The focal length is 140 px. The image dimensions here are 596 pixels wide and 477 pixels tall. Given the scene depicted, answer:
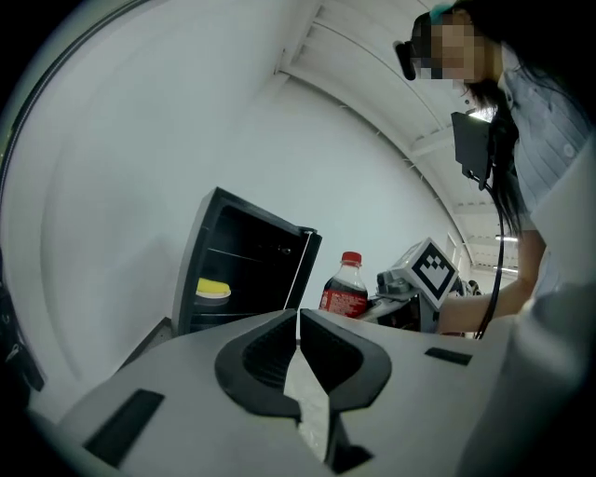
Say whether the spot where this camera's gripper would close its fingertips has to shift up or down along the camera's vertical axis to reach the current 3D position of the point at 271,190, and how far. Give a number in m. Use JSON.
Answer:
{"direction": "up", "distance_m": 0.445}

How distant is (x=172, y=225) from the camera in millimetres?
744

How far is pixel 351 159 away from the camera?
4.491 ft

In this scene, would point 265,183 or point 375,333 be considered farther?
point 265,183

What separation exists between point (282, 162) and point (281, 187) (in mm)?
231

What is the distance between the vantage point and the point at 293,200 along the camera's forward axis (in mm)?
1167

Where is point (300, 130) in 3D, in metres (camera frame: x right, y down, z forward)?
(0.015, -1.044, 1.168)

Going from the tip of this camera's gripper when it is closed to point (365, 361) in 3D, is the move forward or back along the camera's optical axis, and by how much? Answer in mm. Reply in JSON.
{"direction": "back", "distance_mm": 66}

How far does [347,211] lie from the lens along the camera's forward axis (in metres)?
1.355

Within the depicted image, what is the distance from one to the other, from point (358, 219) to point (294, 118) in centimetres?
121.4

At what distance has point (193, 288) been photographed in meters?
0.310

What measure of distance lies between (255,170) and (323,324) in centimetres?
119.8

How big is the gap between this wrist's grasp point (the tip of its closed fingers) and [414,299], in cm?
11.9

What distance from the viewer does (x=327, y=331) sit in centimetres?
7.3

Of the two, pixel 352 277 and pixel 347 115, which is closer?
pixel 352 277

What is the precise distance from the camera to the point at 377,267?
152.2 centimetres

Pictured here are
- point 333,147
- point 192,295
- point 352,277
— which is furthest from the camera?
point 333,147

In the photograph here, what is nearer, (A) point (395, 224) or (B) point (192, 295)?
(B) point (192, 295)

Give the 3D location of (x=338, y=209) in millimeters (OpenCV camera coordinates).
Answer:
(385, -285, 1318)

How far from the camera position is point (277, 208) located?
3.681 ft

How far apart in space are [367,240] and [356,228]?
0.686 feet

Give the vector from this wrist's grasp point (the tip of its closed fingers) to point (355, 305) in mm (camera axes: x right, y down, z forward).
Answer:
(60, 27, 44)

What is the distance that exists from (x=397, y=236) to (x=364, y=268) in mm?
699

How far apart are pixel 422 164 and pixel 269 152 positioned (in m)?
2.257

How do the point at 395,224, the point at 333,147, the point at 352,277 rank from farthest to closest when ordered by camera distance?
the point at 395,224
the point at 333,147
the point at 352,277

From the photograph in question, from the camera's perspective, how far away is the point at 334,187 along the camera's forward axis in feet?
4.264

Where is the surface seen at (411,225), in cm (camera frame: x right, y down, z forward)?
(165.1, -18.5, 174.3)
